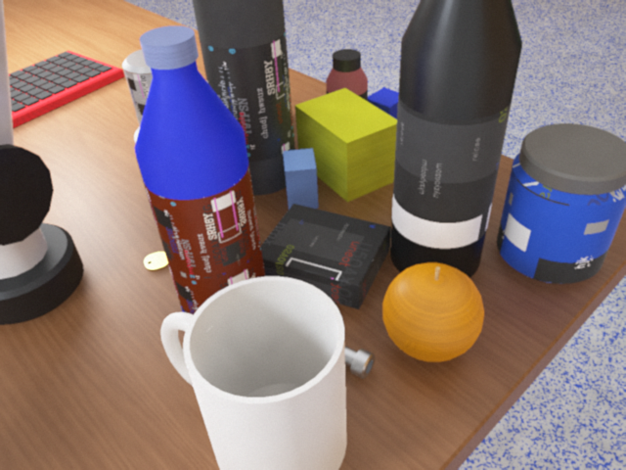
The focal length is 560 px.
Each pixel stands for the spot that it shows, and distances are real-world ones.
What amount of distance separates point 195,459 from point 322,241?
0.19 metres

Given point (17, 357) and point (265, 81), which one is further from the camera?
point (265, 81)

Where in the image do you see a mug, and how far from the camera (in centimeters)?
[264, 360], 36.6 centimeters

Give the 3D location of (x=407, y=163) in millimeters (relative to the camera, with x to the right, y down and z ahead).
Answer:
(67, -51, 397)

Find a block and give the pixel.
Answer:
[300, 177]

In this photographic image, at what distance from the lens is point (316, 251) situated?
17.75 inches

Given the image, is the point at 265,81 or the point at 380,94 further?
the point at 380,94

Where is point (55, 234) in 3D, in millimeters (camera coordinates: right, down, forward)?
(-217, 0, 472)

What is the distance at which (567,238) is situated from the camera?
0.41 meters

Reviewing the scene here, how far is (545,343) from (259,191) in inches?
11.58

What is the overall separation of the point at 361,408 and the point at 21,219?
277 mm

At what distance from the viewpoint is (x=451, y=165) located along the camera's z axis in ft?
1.24

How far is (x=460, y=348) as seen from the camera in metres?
0.37

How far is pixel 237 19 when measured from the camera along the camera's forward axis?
0.45 meters

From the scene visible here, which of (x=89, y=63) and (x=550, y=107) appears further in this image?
(x=550, y=107)

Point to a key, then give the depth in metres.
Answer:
[156, 261], 0.488 metres

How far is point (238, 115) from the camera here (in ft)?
1.65

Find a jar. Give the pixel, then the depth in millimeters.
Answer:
[563,203], 394 millimeters

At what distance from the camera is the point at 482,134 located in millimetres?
365

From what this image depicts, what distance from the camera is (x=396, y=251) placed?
1.507 ft

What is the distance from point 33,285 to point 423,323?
0.29 m
